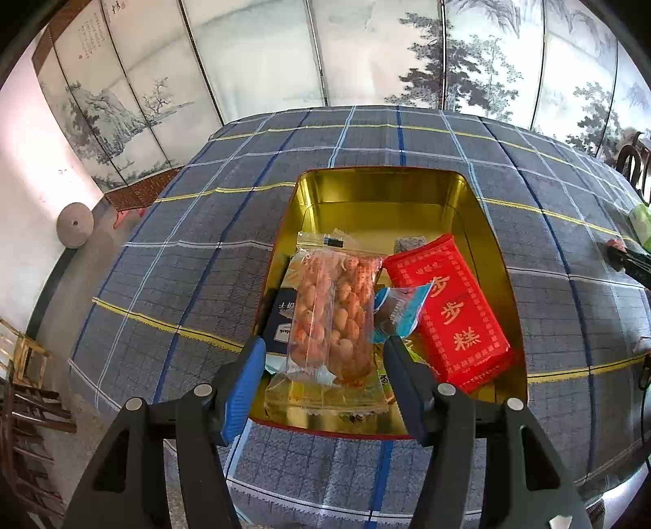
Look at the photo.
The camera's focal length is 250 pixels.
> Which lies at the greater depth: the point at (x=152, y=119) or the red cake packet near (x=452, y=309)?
The point at (x=152, y=119).
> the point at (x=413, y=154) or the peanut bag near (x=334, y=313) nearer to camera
The peanut bag near (x=334, y=313).
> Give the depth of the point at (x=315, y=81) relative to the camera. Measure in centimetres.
80.6 centimetres.
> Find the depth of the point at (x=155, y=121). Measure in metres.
0.935 metres.
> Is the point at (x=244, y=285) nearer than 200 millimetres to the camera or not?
Nope.
